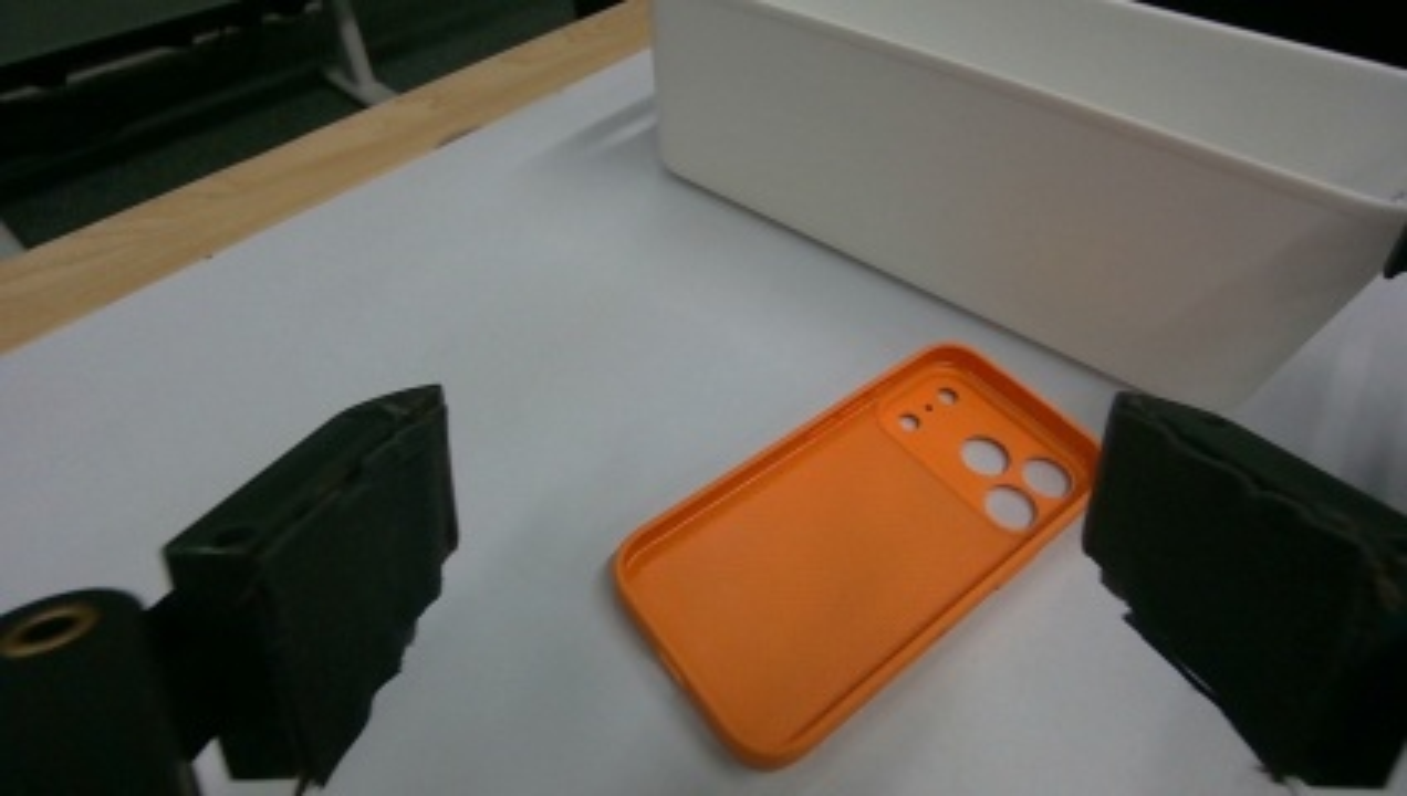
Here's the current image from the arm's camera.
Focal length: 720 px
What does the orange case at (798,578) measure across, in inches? Just about 3.0 in.
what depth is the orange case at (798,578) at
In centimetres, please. Depth: 21.2 cm.
